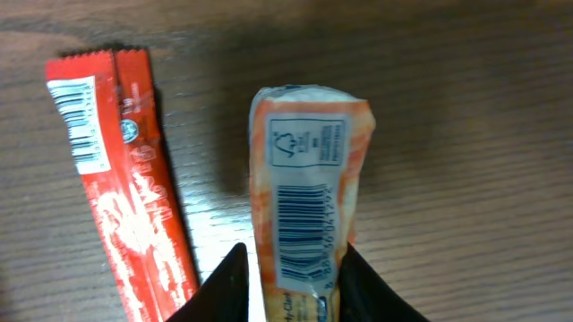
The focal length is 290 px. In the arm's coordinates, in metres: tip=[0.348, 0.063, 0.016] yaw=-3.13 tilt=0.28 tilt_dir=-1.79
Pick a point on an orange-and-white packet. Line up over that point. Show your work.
Orange-and-white packet: pixel (311, 122)
Spot straight below the gripper: (283, 266)
Offset right in the picture: about 0.006 m
Offset up in the picture: about 0.048 m
Picture right, in the arm's axes = (cos(yaw), sin(yaw)) = (cos(-3.13), sin(-3.13)) = (-1.000, -0.012)
Picture up, in the arm's axes = (-sin(yaw), cos(yaw)) = (0.012, -1.000)
Move = offset right * picture right + offset up * picture up = 0.006 * (-1.000, -0.012) + 0.048 * (0.012, -1.000) = (-0.005, -0.048) m
Goal = tip + move = (0.348, 0.063) + (-0.005, -0.048) = (0.343, 0.015) m
Distance to move = sqrt((-0.005)^2 + (-0.048)^2) = 0.048 m
Lined up already (within 0.02 m)? 0.048 >= 0.02, so no
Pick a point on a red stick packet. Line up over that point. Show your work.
Red stick packet: pixel (100, 86)
Spot straight below the gripper: (283, 266)
Offset right in the picture: about -0.060 m
Offset up in the picture: about 0.059 m
Picture right, in the arm's axes = (cos(yaw), sin(yaw)) = (cos(-3.13), sin(-3.13)) = (-1.000, -0.012)
Picture up, in the arm's axes = (-sin(yaw), cos(yaw)) = (0.012, -1.000)
Move = offset right * picture right + offset up * picture up = -0.060 * (-1.000, -0.012) + 0.059 * (0.012, -1.000) = (0.061, -0.058) m
Goal = tip + move = (0.348, 0.063) + (0.061, -0.058) = (0.409, 0.005) m
Distance to move = sqrt(0.061^2 + (-0.058)^2) = 0.084 m
Lined up already (within 0.02 m)? 0.084 >= 0.02, so no
